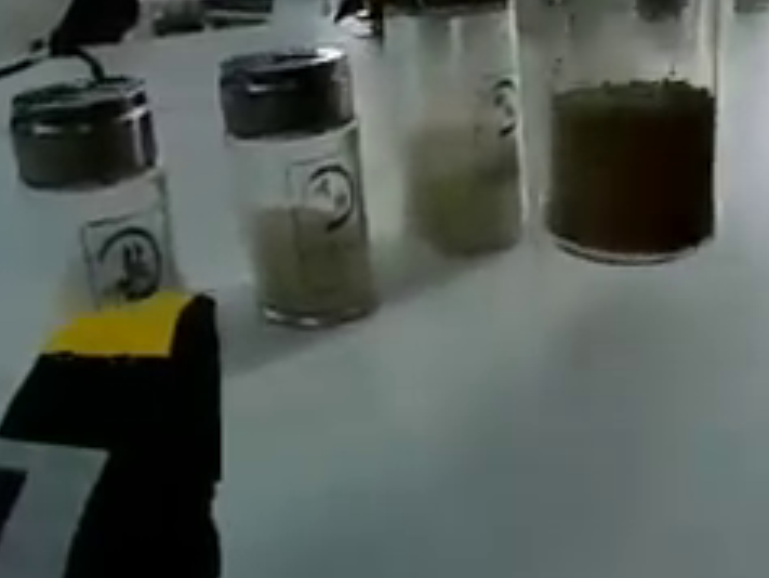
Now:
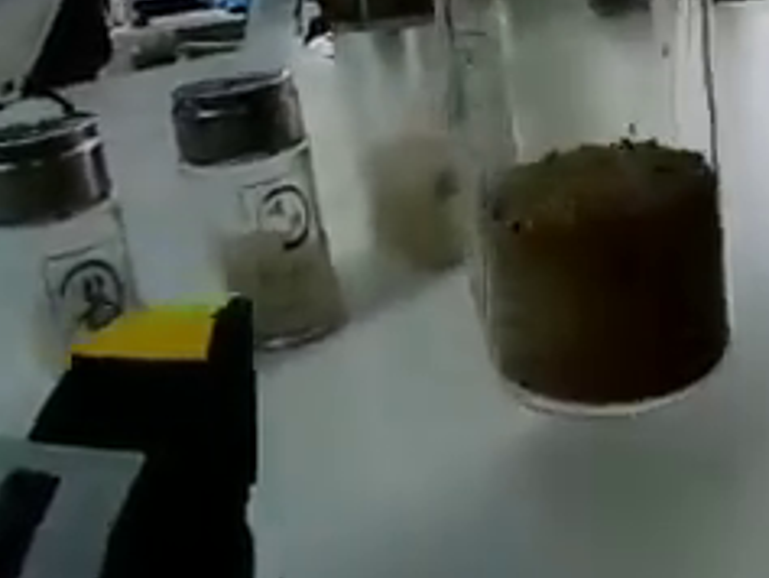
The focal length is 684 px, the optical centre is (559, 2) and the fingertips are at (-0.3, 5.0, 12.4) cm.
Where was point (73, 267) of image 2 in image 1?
[113, 234]
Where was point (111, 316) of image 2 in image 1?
[145, 290]
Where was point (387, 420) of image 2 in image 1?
[422, 405]
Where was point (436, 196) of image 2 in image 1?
[481, 183]
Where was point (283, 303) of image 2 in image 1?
[322, 283]
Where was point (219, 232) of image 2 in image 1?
[256, 208]
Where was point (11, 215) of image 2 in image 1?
[51, 178]
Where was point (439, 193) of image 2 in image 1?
[487, 179]
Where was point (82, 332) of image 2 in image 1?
[115, 301]
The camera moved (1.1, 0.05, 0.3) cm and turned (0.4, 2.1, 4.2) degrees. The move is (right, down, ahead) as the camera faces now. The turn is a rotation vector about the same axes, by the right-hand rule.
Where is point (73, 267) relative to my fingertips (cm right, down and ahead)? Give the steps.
Match in image 1: (113, 234)
Lens distortion: too large to triangulate
Depth by eye ≈ 13.8 cm
Right of the camera ≈ -13.0 cm
Down from the camera ≈ 7.1 cm
Offset = (right, down, depth) − fingertips = (-13.0, 7.1, 13.8) − (-0.3, 5.0, 12.4) = (-12.7, 2.1, 1.4) cm
Between the fingers? no
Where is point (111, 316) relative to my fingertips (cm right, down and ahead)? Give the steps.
Match in image 1: (145, 290)
Lens distortion: too large to triangulate
Depth by eye ≈ 14.5 cm
Right of the camera ≈ -12.4 cm
Down from the camera ≈ 8.7 cm
Offset = (right, down, depth) − fingertips = (-12.4, 8.7, 14.5) − (-0.3, 5.0, 12.4) = (-12.1, 3.7, 2.1) cm
Between the fingers? no
